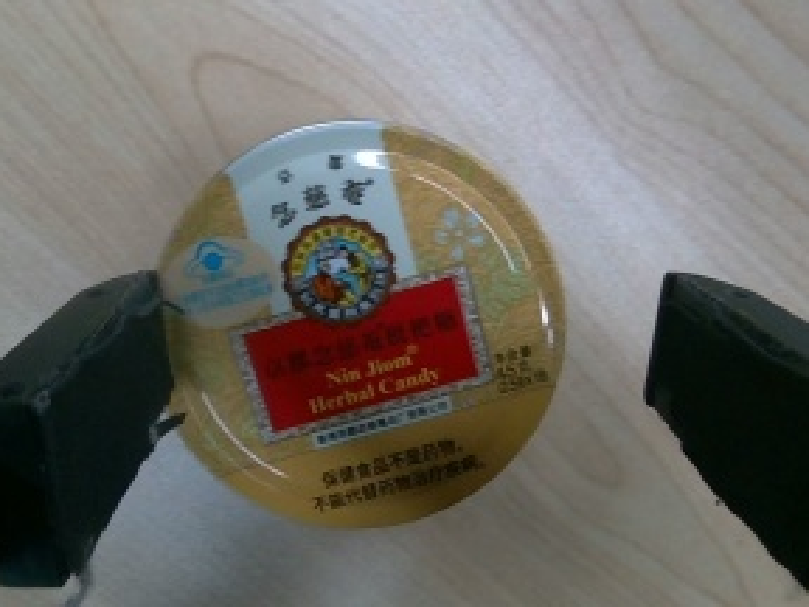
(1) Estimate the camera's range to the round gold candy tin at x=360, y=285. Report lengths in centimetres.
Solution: 8.2
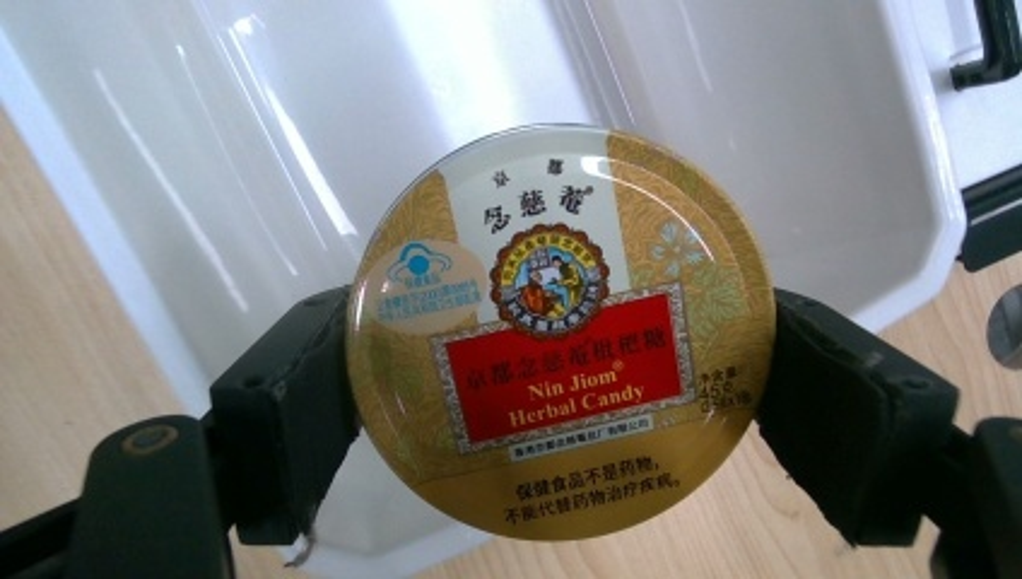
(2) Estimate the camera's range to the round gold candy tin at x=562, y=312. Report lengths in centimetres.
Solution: 7.9
